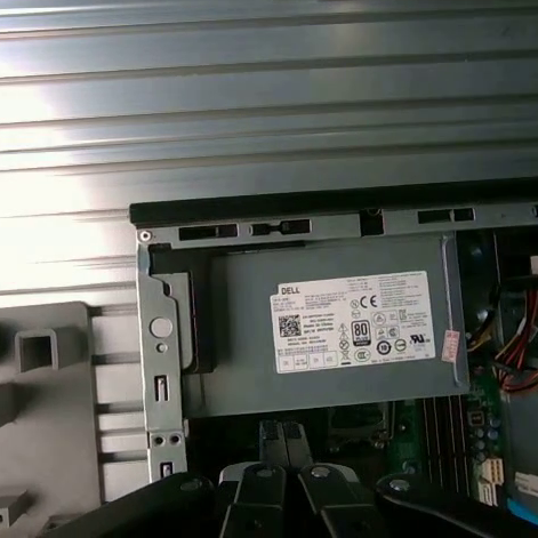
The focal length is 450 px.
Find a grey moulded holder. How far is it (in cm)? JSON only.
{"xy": [57, 348], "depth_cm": 32.6}
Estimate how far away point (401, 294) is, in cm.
21.9
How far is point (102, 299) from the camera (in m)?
0.371
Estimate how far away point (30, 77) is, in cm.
38.0
